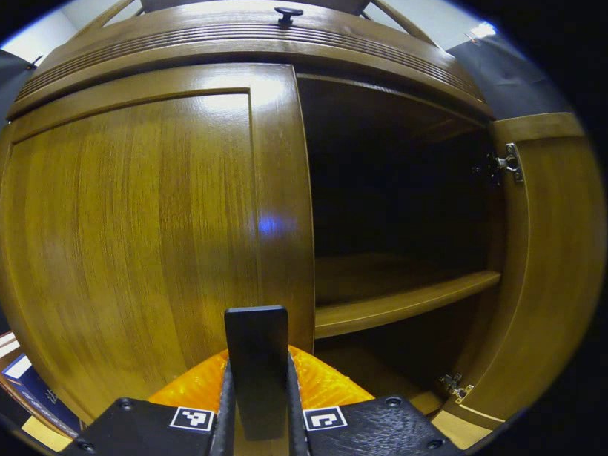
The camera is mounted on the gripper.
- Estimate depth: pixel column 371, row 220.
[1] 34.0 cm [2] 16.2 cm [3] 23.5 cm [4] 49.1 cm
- [4]
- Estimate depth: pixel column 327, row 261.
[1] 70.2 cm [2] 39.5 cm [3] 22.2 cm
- [2]
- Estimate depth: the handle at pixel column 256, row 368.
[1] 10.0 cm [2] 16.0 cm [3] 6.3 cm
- [1]
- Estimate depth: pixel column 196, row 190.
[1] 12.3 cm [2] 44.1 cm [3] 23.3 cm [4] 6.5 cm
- [1]
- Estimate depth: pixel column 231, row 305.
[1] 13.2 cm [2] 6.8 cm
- [1]
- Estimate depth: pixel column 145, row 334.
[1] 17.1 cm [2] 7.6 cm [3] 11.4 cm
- [3]
